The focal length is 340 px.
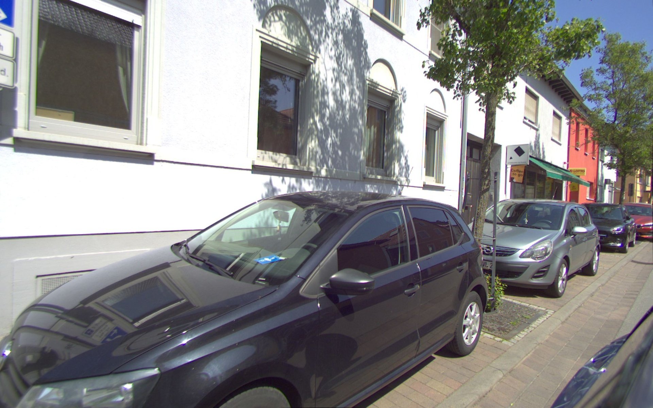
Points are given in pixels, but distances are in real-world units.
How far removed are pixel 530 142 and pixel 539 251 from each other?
1102 centimetres

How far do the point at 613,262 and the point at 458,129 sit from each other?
16.2 feet

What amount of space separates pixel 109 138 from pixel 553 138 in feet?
63.0

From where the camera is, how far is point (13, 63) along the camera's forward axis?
286 cm

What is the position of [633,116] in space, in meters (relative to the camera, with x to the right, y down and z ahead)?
(12.13, -3.14, 13.17)

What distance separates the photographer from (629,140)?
44.7ft

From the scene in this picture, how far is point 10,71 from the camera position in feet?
9.33

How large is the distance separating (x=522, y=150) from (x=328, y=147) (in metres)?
9.34

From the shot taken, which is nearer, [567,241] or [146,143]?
[146,143]

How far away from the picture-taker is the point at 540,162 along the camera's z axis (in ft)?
41.7

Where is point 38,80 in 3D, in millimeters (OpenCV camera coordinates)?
(-2834, -1147, 3374)

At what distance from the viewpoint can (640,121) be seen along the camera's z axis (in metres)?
13.1

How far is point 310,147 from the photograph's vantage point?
567 centimetres

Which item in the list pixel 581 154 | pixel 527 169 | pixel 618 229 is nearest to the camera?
pixel 618 229

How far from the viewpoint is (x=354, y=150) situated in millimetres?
6456

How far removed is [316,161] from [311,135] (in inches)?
16.9

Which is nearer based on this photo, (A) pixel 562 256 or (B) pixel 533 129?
(A) pixel 562 256

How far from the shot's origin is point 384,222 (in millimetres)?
2785

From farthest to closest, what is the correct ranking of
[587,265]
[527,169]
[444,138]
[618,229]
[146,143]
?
[527,169]
[618,229]
[444,138]
[587,265]
[146,143]

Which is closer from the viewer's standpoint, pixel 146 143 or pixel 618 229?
pixel 146 143

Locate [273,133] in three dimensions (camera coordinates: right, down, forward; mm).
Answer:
(-986, -1306, 6856)

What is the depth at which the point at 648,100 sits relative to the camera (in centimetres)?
1310

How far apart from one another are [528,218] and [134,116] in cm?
718
